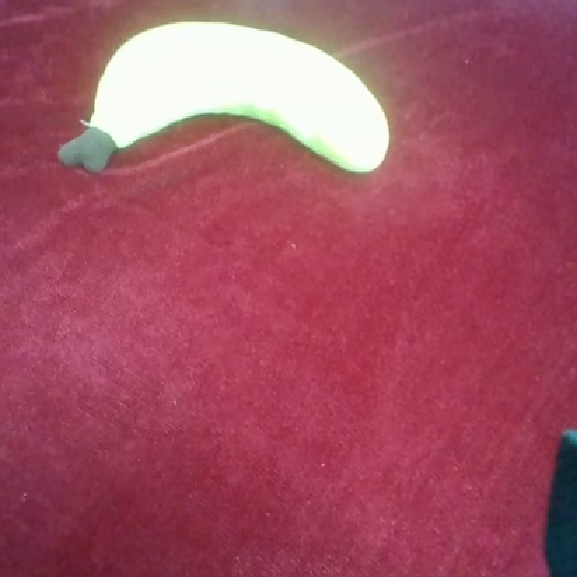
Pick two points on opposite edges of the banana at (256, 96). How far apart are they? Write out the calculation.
Actual span ≈ 15.9 cm
Opposite edges: (95, 96), (374, 96)
Span in the image = 374 - 95 = 279 px
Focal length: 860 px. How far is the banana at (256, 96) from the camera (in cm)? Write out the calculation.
Depth = focal length * actual span / span in the image = 860 * 15.9 / 279 = 49.0 cm
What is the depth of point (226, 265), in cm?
44.8
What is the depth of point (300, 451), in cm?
38.7
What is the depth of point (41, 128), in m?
0.513
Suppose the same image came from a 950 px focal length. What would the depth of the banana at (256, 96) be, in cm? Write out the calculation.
Depth = focal length * actual span / span in the image = 950 * 15.9 / 279 = 54.1 cm
